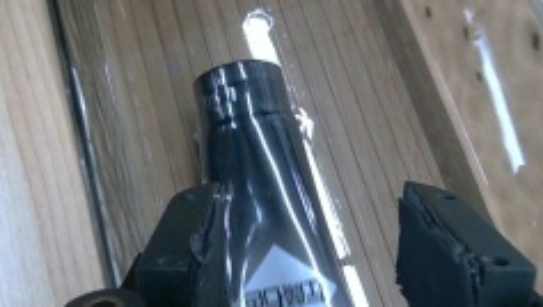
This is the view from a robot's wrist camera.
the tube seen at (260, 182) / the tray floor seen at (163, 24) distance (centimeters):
10.9
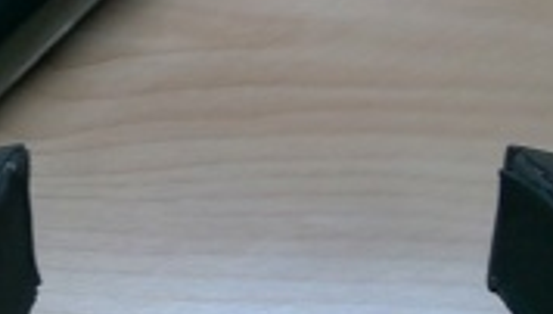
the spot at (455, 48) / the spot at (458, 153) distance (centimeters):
3.5
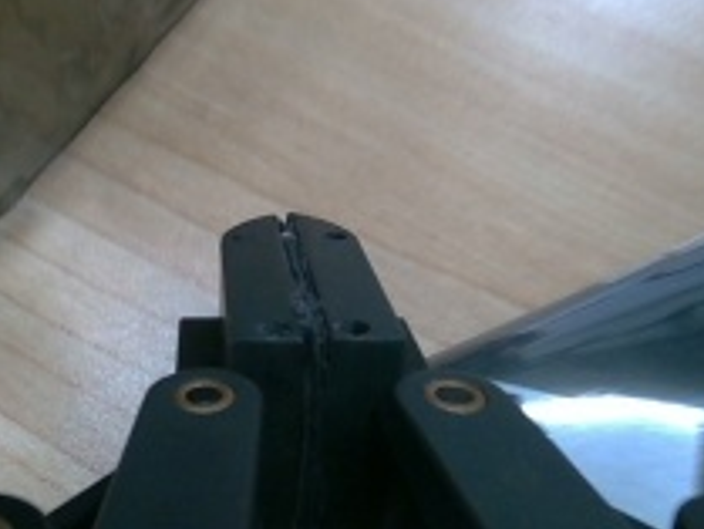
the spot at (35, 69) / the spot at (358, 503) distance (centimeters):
7.7
